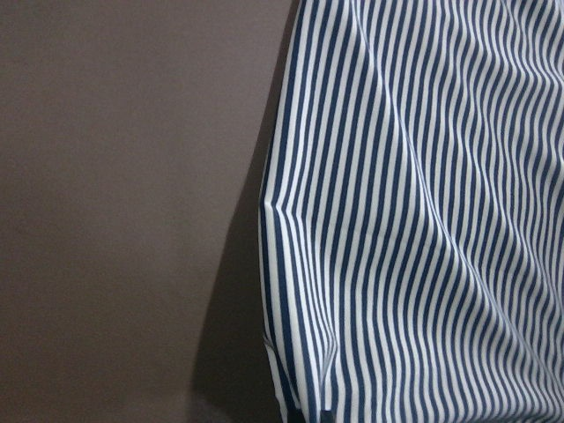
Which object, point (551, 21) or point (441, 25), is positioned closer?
point (441, 25)

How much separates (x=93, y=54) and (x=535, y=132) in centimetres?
25.3

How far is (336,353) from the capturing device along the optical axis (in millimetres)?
188

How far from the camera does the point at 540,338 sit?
0.24 metres

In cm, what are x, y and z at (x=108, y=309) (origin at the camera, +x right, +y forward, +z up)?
(-6.9, 16.3, -3.8)

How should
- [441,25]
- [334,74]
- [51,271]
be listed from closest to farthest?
1. [51,271]
2. [334,74]
3. [441,25]

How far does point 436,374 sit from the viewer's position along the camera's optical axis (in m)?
0.21

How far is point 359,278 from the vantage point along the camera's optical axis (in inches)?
7.95

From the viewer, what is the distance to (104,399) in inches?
6.24

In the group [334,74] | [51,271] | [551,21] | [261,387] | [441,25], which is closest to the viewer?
[51,271]

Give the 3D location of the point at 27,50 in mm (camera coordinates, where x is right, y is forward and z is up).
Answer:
(-101, 162, 65)

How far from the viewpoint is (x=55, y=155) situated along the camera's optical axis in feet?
0.53

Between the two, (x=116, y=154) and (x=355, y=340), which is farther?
(x=355, y=340)

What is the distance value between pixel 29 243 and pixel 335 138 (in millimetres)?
141

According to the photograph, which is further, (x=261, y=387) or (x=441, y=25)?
(x=441, y=25)

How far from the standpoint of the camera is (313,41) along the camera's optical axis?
20.8cm

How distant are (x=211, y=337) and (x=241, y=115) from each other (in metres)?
0.10

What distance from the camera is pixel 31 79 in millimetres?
162

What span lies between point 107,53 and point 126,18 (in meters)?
0.02

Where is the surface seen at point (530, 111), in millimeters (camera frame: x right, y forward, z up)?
(156, 257, 65)

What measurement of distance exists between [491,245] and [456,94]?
0.294ft

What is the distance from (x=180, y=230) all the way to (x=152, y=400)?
0.07 m

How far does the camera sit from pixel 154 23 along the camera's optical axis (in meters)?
0.18
